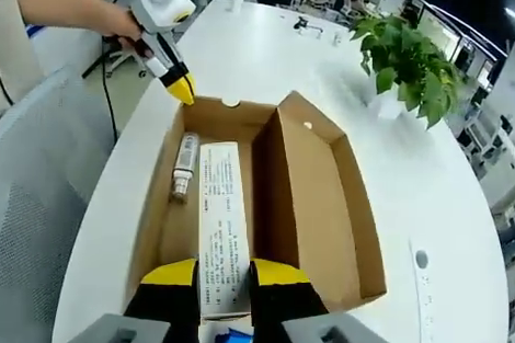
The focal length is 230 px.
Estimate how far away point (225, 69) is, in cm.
60.1
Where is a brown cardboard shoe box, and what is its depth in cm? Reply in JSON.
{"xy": [310, 224], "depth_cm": 25.1}
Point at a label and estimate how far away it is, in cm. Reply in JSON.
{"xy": [222, 267], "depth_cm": 10.8}
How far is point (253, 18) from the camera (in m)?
1.035
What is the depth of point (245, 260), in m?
0.111
